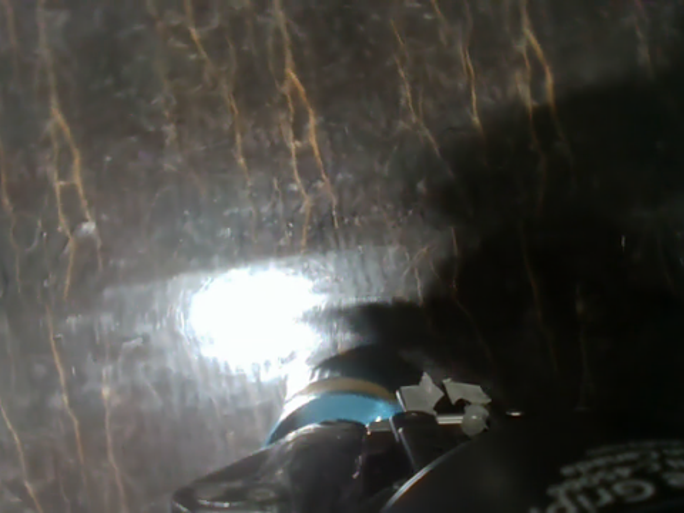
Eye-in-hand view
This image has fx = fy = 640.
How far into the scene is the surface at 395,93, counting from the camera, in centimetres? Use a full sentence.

The surface at 395,93 sits 40.0 cm from the camera.

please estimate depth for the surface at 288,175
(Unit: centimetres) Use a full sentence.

In this image, the depth of the surface at 288,175 is roughly 39.8 cm.

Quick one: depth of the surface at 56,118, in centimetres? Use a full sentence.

From the viewpoint of this photo, the surface at 56,118 is 39.8 cm away.

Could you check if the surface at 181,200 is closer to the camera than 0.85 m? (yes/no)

yes

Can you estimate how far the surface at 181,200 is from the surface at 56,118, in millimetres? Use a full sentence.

The surface at 56,118 and the surface at 181,200 are 92 mm apart.

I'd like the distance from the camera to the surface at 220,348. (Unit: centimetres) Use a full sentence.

The estimated depth of the surface at 220,348 from the camera is 39.5 cm.

